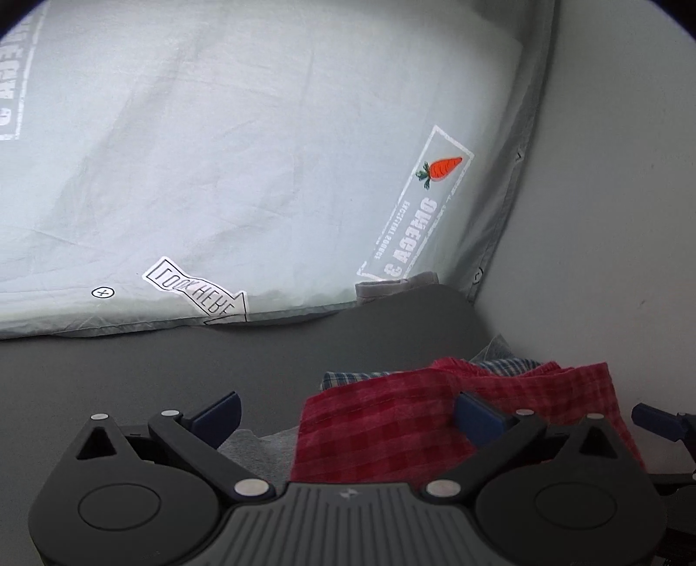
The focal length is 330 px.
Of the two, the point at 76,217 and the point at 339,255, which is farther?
the point at 339,255

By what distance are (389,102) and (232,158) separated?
0.167 metres

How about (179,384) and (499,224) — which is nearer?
(179,384)

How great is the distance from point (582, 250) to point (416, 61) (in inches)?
10.47

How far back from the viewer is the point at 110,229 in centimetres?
25.7

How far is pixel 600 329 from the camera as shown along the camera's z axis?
0.263 m

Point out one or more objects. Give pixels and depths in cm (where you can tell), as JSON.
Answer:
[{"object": "grey fabric", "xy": [261, 449], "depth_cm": 24.4}, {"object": "pillow", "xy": [261, 153], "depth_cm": 27.2}, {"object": "blue plaid garment", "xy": [352, 377]}, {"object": "red cloth", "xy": [391, 431]}]

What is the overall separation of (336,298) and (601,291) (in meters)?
0.335

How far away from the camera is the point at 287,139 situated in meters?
0.272

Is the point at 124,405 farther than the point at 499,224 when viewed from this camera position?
No

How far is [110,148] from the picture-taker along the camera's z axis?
20.3 cm

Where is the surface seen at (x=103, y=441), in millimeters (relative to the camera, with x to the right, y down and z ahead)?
(-73, 38, 71)

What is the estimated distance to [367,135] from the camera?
11.74 inches

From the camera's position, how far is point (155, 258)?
306 mm

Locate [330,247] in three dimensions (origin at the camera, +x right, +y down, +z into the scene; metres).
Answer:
(-0.020, -0.081, 0.382)

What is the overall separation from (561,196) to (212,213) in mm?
382

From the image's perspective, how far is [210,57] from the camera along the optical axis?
0.621 ft

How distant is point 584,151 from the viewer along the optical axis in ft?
0.824
